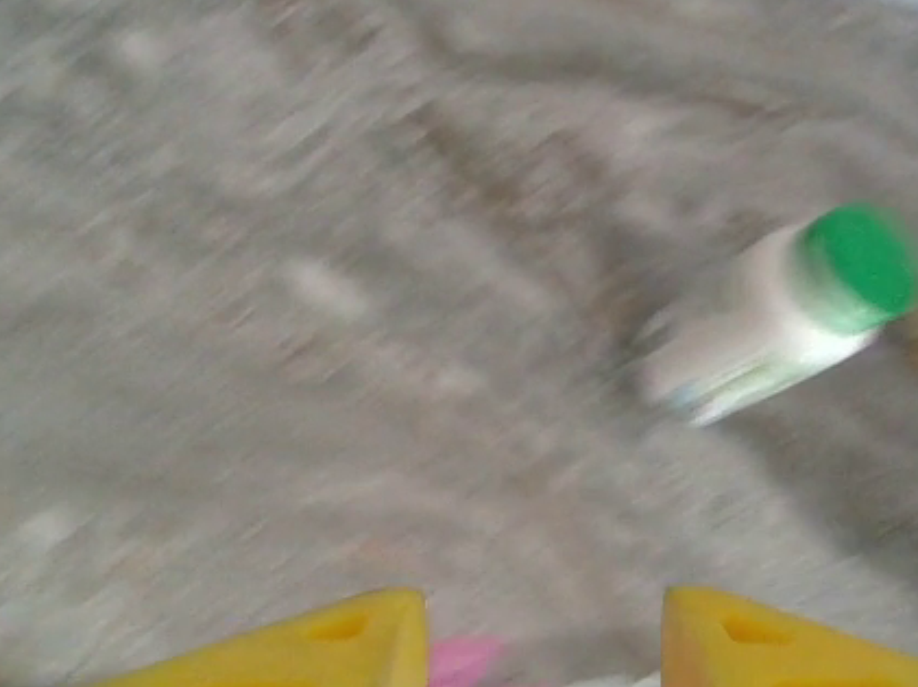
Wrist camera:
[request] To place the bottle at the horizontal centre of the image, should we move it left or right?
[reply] Left
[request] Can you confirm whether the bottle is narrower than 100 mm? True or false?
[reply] True
